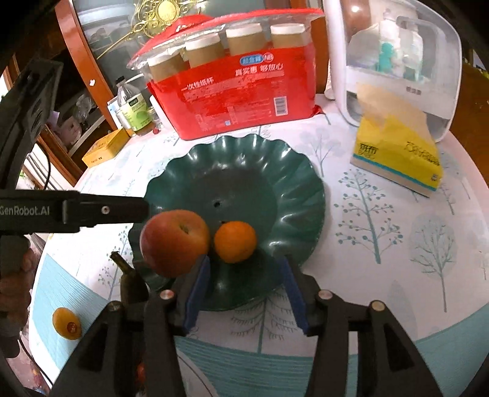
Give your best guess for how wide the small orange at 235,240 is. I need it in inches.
approximately 1.5 in
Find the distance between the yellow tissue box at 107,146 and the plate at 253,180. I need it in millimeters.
approximately 460 mm
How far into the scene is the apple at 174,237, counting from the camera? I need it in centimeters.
approximately 14.4 cm
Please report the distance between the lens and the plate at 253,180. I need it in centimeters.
approximately 23.8 cm
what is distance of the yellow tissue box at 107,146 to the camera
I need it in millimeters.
approximately 405 mm
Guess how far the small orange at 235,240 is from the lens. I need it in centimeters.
approximately 15.2 cm
